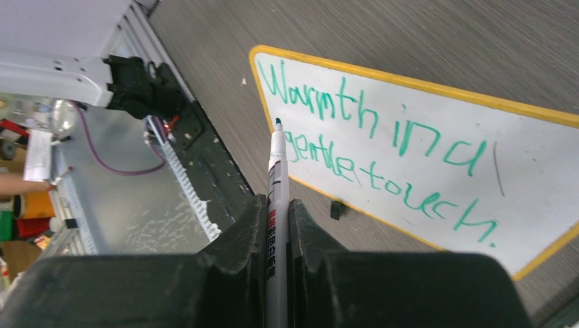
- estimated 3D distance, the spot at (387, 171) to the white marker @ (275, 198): 7.6 in
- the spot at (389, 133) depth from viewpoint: 10.1 in
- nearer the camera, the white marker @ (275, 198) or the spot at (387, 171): the white marker @ (275, 198)
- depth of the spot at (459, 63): 14.0 in
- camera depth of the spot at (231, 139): 20.9 in
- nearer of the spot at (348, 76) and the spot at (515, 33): the spot at (348, 76)
